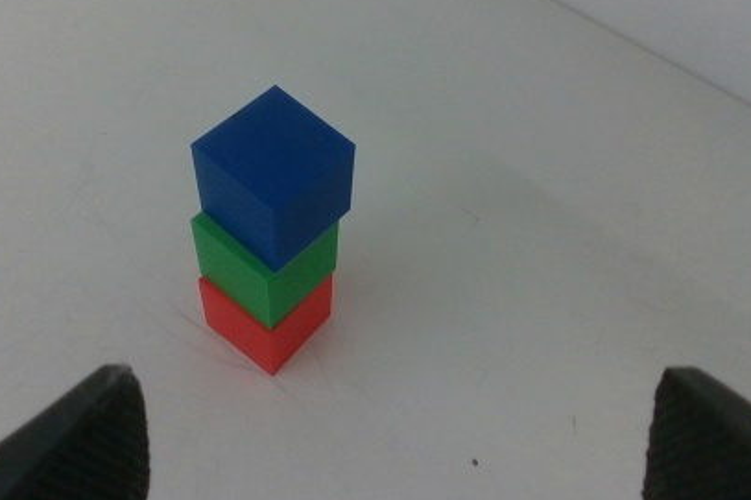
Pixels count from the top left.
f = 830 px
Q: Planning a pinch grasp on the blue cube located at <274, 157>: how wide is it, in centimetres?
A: 6.8cm
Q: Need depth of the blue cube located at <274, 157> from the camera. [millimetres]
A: 348mm
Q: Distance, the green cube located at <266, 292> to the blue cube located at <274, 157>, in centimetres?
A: 7.0cm
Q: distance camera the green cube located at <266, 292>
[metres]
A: 0.382m
